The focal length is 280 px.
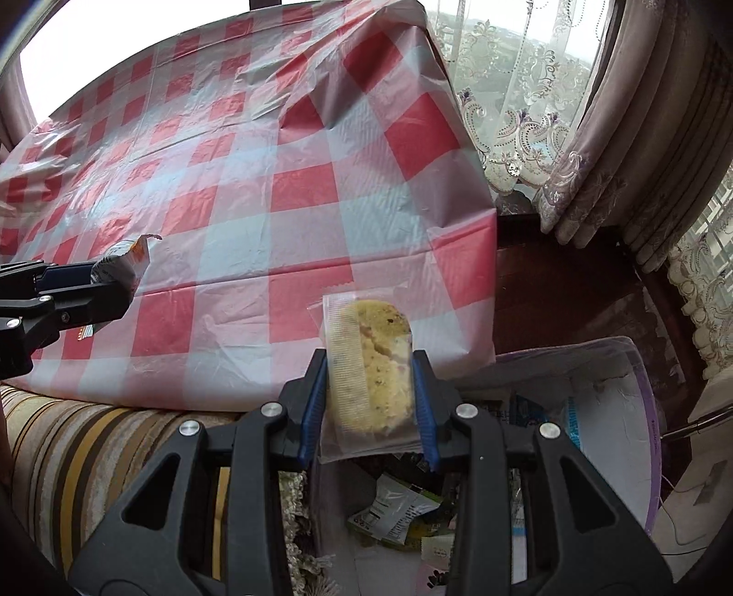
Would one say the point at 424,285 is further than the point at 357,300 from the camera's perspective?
Yes

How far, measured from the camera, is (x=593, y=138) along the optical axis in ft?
1.878

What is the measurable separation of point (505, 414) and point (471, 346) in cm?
14.9

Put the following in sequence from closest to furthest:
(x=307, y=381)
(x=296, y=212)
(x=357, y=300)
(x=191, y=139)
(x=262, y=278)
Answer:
(x=307, y=381), (x=357, y=300), (x=262, y=278), (x=296, y=212), (x=191, y=139)

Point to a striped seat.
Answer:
(92,440)

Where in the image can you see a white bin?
(609, 413)

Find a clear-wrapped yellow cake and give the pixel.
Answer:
(374,362)

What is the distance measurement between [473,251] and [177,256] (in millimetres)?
223

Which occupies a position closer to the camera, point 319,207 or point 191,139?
point 319,207

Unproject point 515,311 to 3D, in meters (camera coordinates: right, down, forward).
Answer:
(0.519, 0.093, 0.923)

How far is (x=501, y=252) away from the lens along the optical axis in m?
1.044

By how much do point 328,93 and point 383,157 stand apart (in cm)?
10.9

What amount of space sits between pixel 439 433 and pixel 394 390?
1.36 inches

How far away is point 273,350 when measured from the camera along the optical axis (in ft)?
0.502

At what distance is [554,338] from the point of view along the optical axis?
2.870 ft

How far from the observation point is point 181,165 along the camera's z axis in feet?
0.836

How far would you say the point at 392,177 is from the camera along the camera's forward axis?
0.218 metres

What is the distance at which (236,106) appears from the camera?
0.309 metres

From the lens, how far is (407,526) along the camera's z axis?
0.176 meters

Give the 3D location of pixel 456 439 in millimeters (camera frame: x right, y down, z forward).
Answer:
(24, 44, 69)
